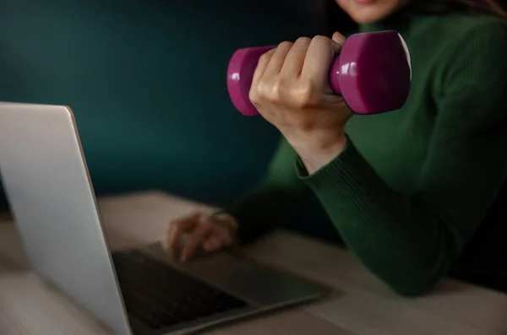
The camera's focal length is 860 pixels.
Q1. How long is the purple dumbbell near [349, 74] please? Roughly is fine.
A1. 7in

